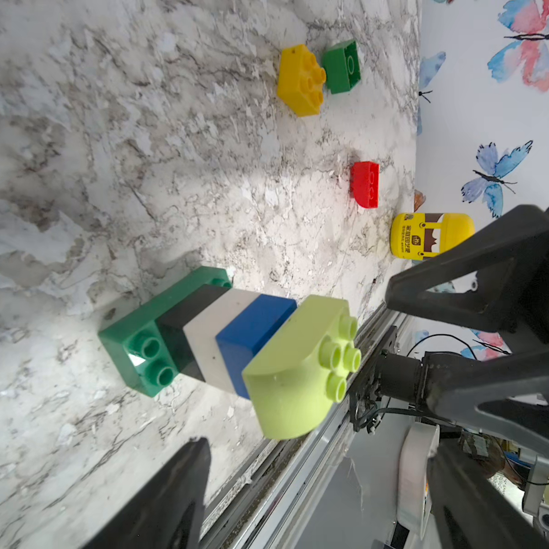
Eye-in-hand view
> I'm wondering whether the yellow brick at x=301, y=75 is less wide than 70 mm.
yes
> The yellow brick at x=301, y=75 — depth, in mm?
roughly 217 mm
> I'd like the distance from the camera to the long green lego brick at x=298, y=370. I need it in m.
roughly 0.098 m
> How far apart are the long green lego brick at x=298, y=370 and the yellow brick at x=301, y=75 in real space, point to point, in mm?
roughly 201 mm
